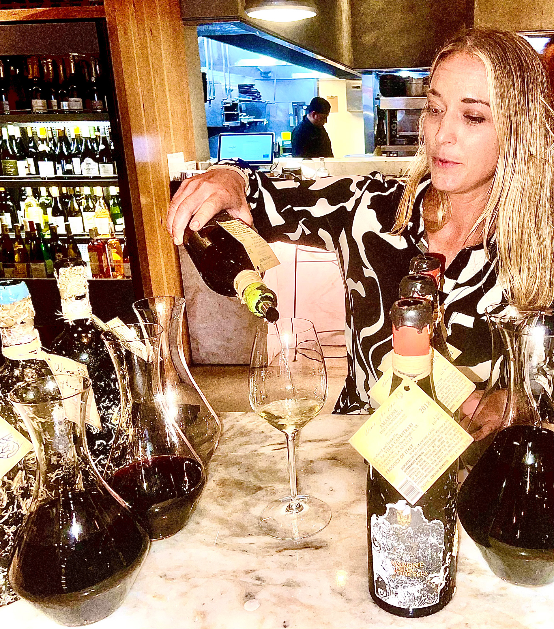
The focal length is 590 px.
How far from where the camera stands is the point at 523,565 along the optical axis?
590 millimetres

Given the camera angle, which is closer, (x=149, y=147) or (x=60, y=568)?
(x=60, y=568)

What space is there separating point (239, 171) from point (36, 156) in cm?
261

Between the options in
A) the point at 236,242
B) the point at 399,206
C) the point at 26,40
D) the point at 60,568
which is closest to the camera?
the point at 60,568

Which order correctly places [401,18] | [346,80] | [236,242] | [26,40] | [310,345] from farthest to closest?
[346,80] → [401,18] → [26,40] → [236,242] → [310,345]

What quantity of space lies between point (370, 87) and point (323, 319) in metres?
3.47

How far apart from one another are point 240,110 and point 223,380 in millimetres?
4044

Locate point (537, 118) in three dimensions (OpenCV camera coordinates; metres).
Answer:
(0.50, -0.38, 1.14)

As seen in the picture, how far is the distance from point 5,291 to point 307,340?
0.36m

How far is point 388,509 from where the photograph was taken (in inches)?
23.5

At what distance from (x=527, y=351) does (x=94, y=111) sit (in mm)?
2909

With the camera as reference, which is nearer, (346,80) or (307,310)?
(307,310)

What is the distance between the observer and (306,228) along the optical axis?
4.67ft

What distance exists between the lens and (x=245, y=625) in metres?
0.59

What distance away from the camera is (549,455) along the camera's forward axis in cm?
58

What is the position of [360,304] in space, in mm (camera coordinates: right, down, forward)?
(194, -24, 1375)

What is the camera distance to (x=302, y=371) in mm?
775

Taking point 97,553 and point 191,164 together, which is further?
point 191,164

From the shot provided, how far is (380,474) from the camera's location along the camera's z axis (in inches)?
23.6

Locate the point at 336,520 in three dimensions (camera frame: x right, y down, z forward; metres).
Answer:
(0.07, 0.26, 0.74)

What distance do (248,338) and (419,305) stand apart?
2978 millimetres

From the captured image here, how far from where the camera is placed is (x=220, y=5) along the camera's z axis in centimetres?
318

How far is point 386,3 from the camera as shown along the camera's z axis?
524 cm
